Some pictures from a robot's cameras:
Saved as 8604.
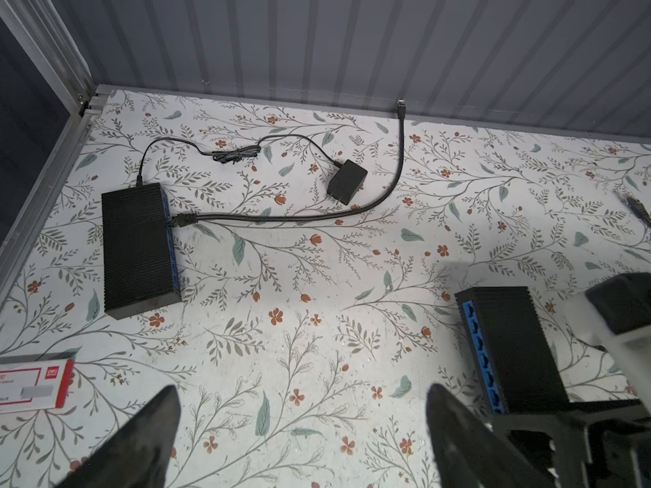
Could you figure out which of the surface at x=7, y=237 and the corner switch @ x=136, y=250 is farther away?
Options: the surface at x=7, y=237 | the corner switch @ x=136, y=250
the surface at x=7, y=237
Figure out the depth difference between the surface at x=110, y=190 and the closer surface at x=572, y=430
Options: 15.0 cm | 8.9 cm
15.0 cm
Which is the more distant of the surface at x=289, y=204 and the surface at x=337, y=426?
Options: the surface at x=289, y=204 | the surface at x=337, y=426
the surface at x=289, y=204
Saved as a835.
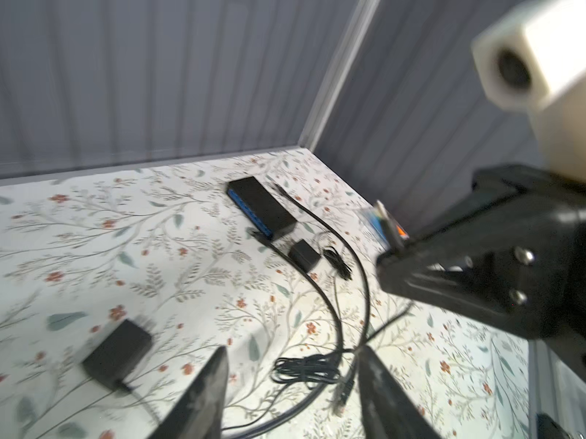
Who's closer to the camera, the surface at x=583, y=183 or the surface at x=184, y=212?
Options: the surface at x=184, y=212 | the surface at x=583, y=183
the surface at x=583, y=183
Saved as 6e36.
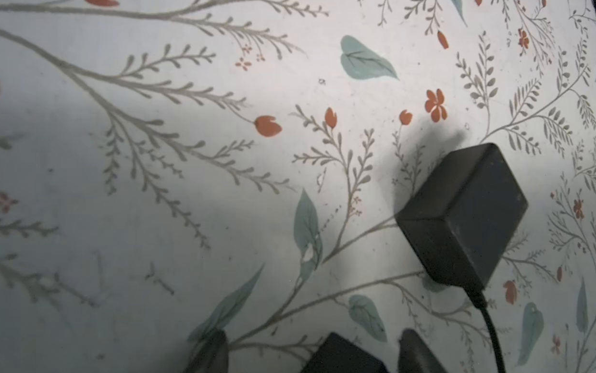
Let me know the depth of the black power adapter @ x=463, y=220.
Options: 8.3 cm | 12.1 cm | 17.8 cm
12.1 cm
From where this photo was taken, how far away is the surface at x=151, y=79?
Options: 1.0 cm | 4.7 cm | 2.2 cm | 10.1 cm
10.1 cm
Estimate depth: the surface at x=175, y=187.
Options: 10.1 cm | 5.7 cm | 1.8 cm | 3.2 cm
10.1 cm
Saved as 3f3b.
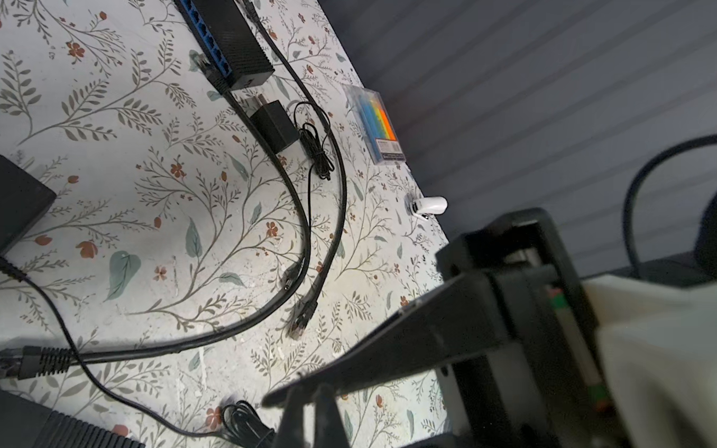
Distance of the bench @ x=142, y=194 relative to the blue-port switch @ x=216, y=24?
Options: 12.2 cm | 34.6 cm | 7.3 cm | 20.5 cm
20.5 cm
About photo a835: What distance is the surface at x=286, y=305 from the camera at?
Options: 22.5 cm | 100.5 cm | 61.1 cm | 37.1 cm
37.1 cm
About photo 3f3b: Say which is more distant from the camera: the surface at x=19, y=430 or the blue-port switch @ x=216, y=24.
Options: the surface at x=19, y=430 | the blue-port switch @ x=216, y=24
the blue-port switch @ x=216, y=24
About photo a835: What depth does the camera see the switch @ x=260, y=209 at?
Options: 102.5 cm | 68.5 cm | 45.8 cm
45.8 cm
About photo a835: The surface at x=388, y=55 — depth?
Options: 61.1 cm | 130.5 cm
61.1 cm
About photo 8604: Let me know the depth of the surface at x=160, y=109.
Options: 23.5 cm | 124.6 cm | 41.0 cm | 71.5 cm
41.0 cm
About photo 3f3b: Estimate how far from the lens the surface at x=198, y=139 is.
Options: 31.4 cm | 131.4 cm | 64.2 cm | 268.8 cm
31.4 cm
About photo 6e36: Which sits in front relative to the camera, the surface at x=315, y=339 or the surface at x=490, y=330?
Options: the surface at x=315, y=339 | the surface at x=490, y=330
the surface at x=315, y=339
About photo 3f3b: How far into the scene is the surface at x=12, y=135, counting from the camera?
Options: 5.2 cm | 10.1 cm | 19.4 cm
19.4 cm
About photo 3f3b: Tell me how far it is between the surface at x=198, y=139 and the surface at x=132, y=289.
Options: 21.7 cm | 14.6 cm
14.6 cm
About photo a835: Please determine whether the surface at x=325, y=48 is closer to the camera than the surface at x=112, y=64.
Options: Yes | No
No
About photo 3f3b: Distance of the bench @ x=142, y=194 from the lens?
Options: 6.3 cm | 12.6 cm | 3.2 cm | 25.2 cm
25.2 cm
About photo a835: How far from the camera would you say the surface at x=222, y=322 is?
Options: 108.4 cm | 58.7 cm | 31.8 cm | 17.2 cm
31.8 cm
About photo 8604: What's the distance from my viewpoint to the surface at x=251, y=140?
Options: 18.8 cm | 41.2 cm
41.2 cm
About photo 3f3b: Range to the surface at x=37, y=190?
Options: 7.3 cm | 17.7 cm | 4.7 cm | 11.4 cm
17.7 cm
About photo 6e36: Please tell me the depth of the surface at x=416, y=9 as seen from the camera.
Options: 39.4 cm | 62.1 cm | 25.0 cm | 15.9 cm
15.9 cm
